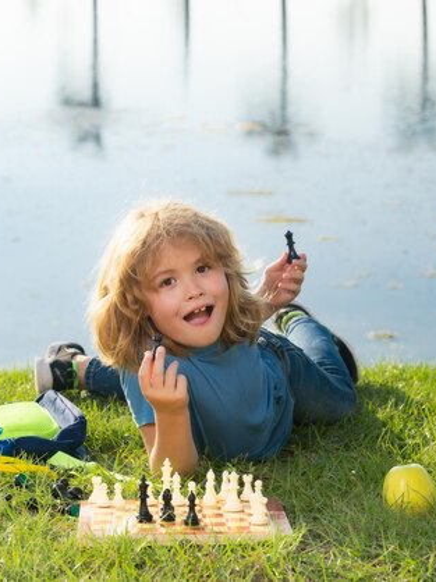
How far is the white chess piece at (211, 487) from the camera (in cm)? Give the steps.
Opposite edges: (210, 469), (210, 506)
Actual size ≈ 11.6 cm
Apparent size = 506 - 469 = 37 px
Focal length ≈ 1140 px
Distance = focal length · actual size / apparent size = 1140 · 11.6 / 37 = 357.4 cm
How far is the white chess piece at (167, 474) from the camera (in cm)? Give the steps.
Opposite edges: (166, 458), (166, 489)
Actual size ≈ 9.4 cm
Apparent size = 489 - 458 = 31 px
Distance = focal length · actual size / apparent size = 1140 · 9.4 / 31 = 345.7 cm
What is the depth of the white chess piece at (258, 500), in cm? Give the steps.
Opposite edges: (258, 479), (259, 526)
Actual size ≈ 13.9 cm
Apparent size = √((259 - 258)² + (526 - 479)²) = 47 px
Distance = focal length · actual size / apparent size = 1140 · 13.9 / 47 = 337.1 cm
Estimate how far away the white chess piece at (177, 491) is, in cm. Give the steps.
Opposite edges: (174, 473), (180, 506)
Actual size ≈ 10.4 cm
Apparent size = √((180 - 174)² + (506 - 473)²) = 34 px
Distance = focal length · actual size / apparent size = 1140 · 10.4 / 34 = 348.7 cm
